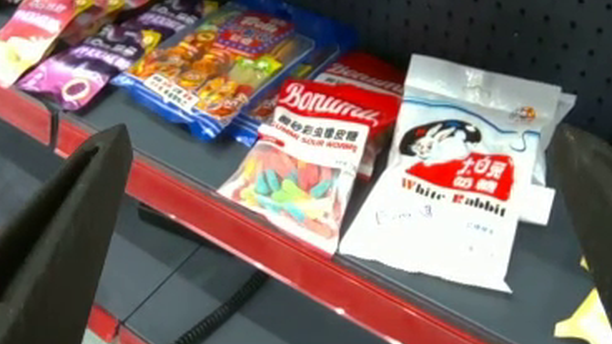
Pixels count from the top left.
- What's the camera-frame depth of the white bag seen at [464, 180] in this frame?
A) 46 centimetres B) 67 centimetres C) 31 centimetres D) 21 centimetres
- A
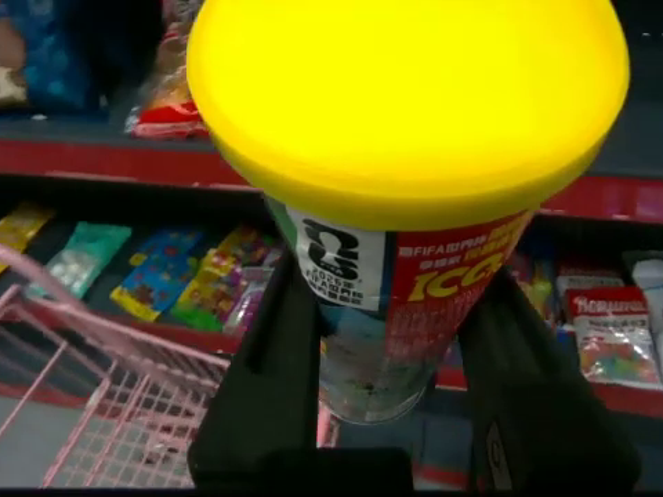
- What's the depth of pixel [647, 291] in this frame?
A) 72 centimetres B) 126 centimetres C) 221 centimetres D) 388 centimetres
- A
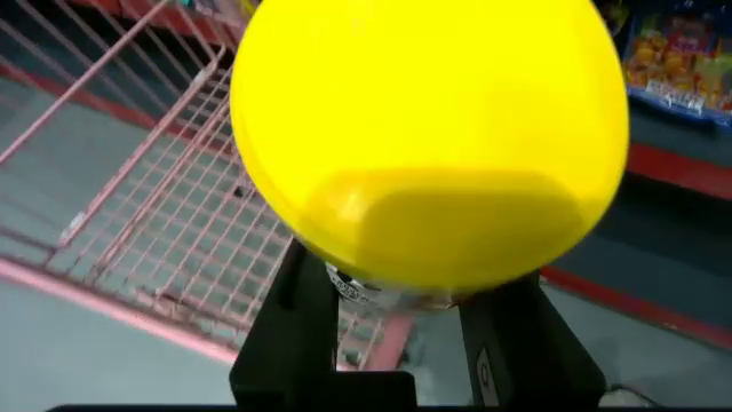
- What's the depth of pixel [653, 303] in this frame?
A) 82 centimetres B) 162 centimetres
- A
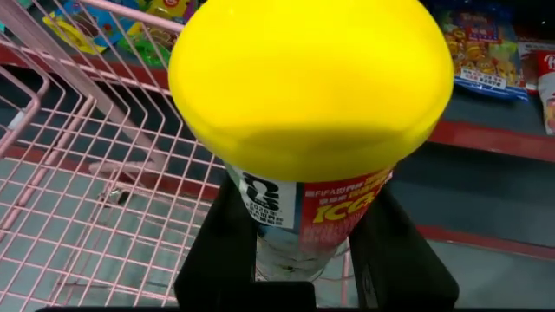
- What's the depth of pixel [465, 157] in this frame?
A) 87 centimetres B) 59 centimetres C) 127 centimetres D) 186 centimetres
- A
